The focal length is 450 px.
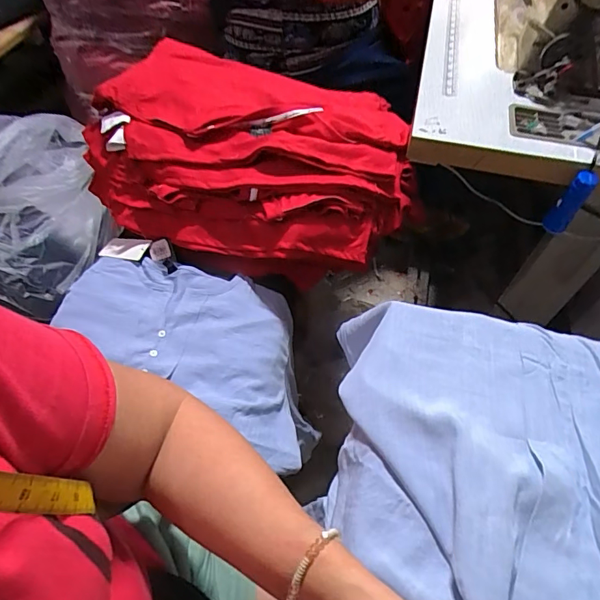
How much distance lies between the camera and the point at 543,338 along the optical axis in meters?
0.429

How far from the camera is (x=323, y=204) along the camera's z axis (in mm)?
694

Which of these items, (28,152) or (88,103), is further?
(88,103)

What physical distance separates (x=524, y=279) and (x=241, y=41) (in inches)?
31.81

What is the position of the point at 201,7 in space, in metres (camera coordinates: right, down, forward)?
(-0.231, -0.684, 1.050)

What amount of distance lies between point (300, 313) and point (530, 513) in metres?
0.761

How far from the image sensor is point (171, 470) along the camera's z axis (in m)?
0.327

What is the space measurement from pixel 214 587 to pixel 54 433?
0.281 metres

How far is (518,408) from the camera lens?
15.17 inches

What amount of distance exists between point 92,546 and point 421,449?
0.237 metres

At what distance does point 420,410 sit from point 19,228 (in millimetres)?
1089

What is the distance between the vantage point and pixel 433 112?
66.8 centimetres

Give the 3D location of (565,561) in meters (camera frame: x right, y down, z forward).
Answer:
(0.186, 0.184, 0.315)

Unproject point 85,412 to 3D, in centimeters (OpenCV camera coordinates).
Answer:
(-13.2, 7.0, 27.7)

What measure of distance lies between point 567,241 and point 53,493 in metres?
0.869

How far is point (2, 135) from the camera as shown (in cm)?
107.7

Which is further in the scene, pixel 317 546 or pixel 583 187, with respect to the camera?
pixel 583 187

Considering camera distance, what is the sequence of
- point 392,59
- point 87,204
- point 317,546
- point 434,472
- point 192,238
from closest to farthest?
point 317,546 → point 434,472 → point 192,238 → point 392,59 → point 87,204

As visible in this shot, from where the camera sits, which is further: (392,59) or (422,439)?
(392,59)

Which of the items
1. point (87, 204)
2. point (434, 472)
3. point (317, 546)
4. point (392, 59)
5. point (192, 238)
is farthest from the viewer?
point (87, 204)

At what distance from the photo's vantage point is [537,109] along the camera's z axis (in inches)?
26.56

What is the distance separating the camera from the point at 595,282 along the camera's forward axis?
1052 millimetres

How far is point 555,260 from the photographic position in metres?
0.872
